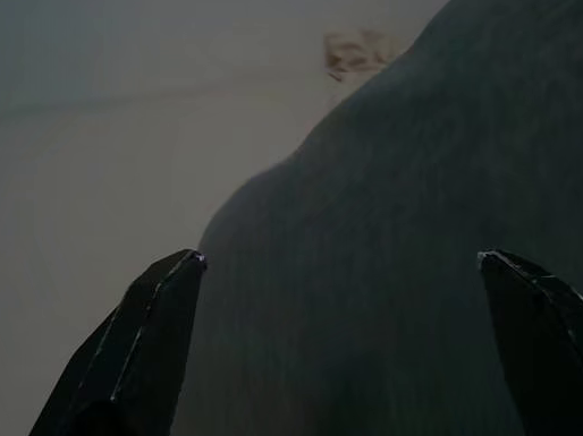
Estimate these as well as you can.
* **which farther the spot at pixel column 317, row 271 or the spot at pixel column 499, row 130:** The spot at pixel column 317, row 271
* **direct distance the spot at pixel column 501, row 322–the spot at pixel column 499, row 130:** 69 mm
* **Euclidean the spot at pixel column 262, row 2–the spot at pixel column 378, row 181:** 776 mm
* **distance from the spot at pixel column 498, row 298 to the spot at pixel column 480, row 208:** 46 mm
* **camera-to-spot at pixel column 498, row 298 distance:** 97 mm
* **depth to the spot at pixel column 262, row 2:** 838 mm
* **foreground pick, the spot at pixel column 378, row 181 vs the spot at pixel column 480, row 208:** The spot at pixel column 480, row 208
